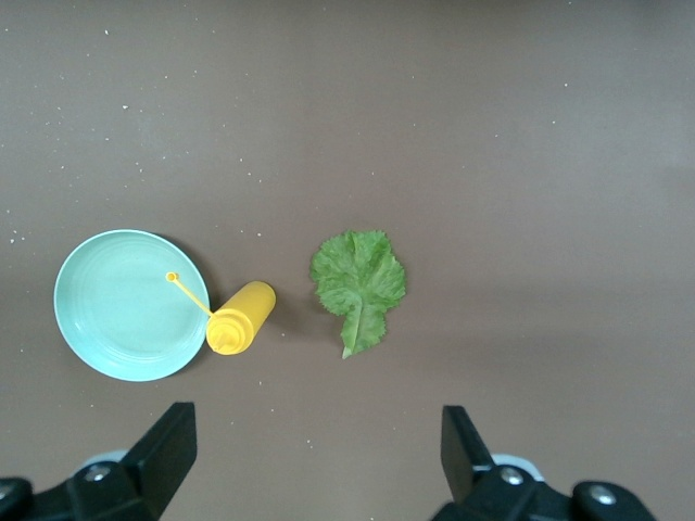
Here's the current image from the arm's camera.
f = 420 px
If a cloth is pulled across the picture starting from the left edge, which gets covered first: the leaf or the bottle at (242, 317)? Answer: the bottle
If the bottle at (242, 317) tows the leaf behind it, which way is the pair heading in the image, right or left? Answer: left
